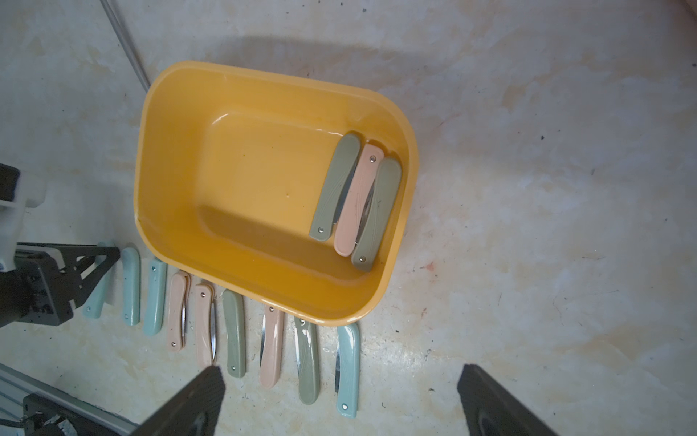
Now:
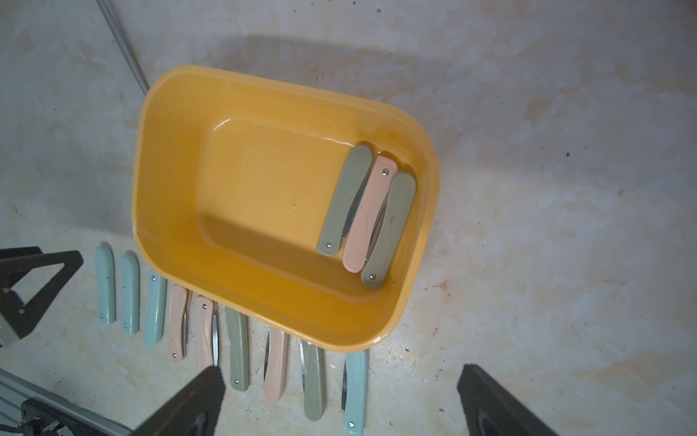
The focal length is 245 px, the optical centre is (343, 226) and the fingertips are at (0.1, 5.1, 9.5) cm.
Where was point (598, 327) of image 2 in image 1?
[578, 302]
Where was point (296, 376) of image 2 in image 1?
[291, 361]
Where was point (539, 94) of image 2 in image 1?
[514, 83]
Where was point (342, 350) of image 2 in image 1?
[332, 324]
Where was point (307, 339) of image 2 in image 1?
[301, 316]
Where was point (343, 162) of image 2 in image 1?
[333, 151]
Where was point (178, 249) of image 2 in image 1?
[178, 237]
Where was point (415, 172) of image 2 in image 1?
[400, 158]
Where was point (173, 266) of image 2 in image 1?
[175, 252]
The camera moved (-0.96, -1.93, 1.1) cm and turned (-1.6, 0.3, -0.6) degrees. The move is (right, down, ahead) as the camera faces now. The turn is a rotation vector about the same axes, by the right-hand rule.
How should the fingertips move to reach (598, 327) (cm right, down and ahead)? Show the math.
Same point in image 1: (578, 302)
Lens distortion: small
With the camera's turn undone = (578, 302) rotated by (1.6, -0.3, 0.6) degrees = (573, 297)
Shift in y = 297 − 327 = -30 px
Pixels from centre = 297 − 226 = 71 px
Depth = (focal length × move down − pixels from centre × move ahead) / shift = (245 × (-1.93) − 71 × 1.1) / (-30) = (-472.85 − 78.1) / (-30) = -550.95 / (-30) = 18.4 cm
Right of the camera ≈ 19.3 cm
Down from the camera ≈ 7.1 cm
Offset = (right, down, depth) − fingertips = (19.3, 7.1, 18.4) − (0.1, 5.1, 9.5) = (19.2, 2.0, 8.9) cm
Is that point where the fingertips would close? no
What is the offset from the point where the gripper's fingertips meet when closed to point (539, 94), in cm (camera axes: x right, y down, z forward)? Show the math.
Same point in image 1: (514, 83)
Lens distortion: small
With the camera's turn undone = (514, 83) rotated by (1.6, -0.3, 0.6) degrees = (516, 76)
Shift in x = 516 − 539 = -23 px
Pixels from centre = 516 − 343 = 173 px
Depth = (focal length × move right − pixels from centre × move ahead) / shift = (245 × (-0.96) − 173 × 1.1) / (-23) = (-235.2 − 190.3) / (-23) = -425.5 / (-23) = 18.5 cm
Right of the camera ≈ 14.9 cm
Down from the camera ≈ -9.3 cm
Offset = (right, down, depth) − fingertips = (14.9, -9.3, 18.5) − (0.1, 5.1, 9.5) = (14.8, -14.4, 9.0) cm
Is that point where the fingertips would close? no
